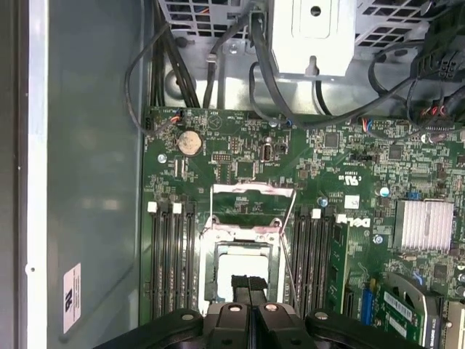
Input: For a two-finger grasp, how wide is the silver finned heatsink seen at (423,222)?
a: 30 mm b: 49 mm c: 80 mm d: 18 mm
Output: b
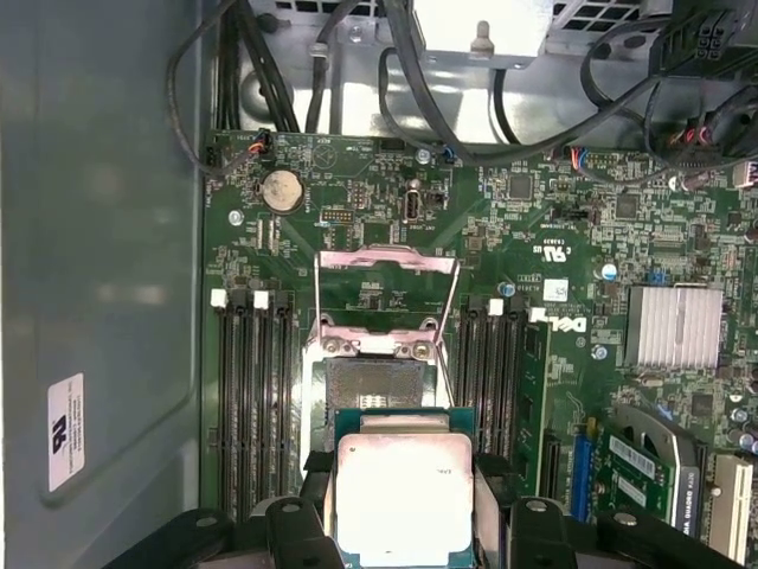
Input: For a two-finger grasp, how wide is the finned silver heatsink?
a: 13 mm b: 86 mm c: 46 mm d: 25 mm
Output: c
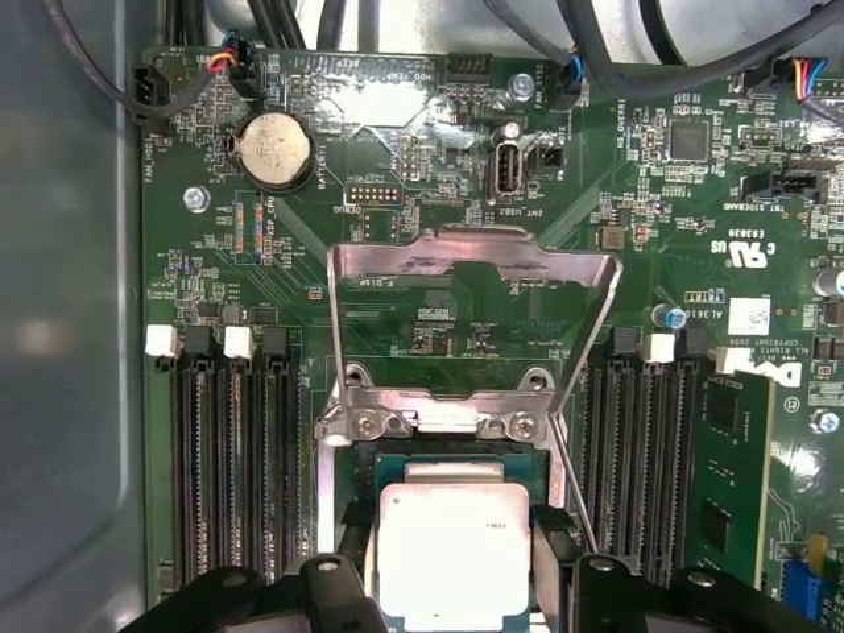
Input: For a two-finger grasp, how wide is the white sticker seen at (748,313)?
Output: 13 mm
